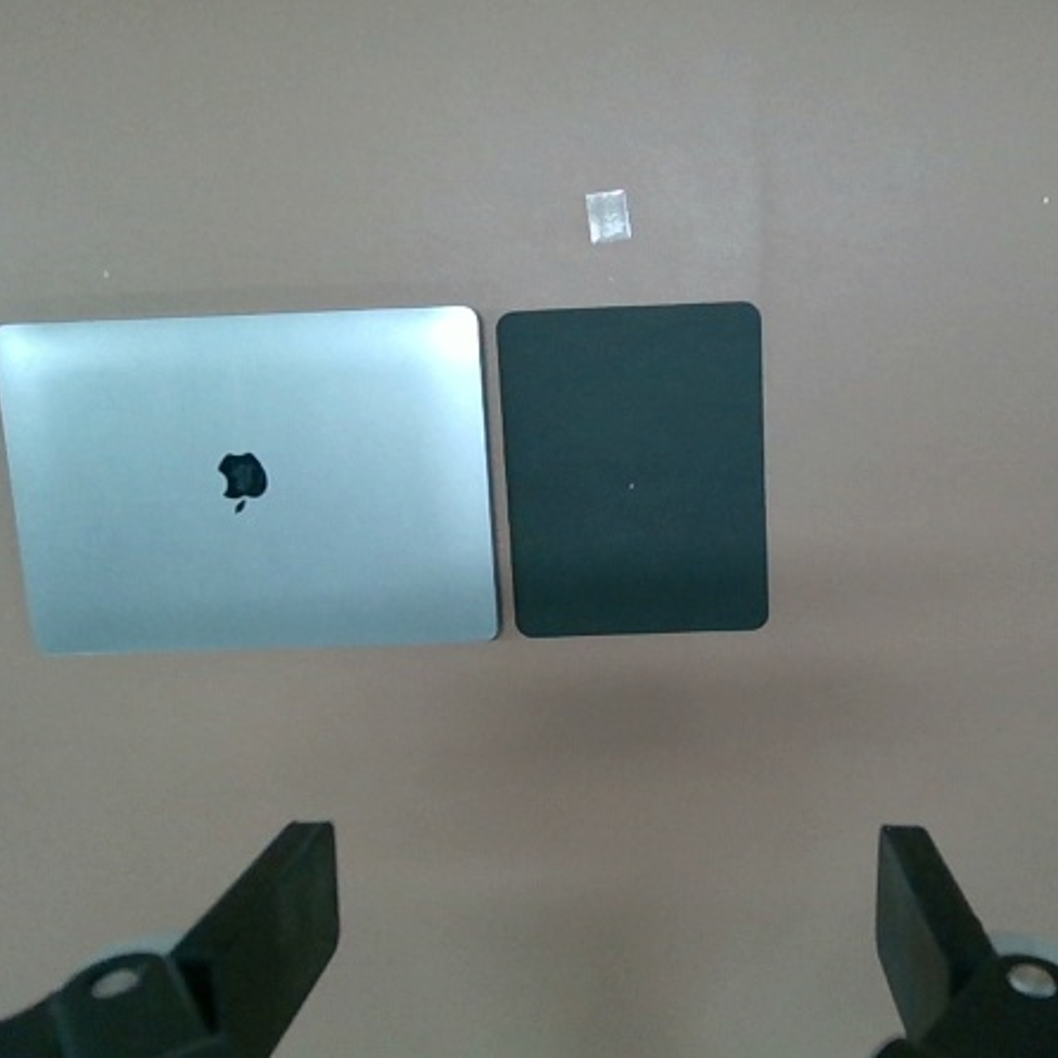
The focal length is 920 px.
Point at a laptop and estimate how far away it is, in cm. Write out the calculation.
Position in the image: (236, 477)
Opposite edges: (13, 491), (487, 473)
Size in the image = √((487 − 13)² + (491 − 473)²) = 474 px
True size ≈ 30.4 cm
Depth = focal length × true size ÷ size in the image = 920 × 30.4 ÷ 474 = 59.0 cm
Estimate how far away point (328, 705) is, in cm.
60.2
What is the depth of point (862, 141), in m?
0.55
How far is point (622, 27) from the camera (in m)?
0.54
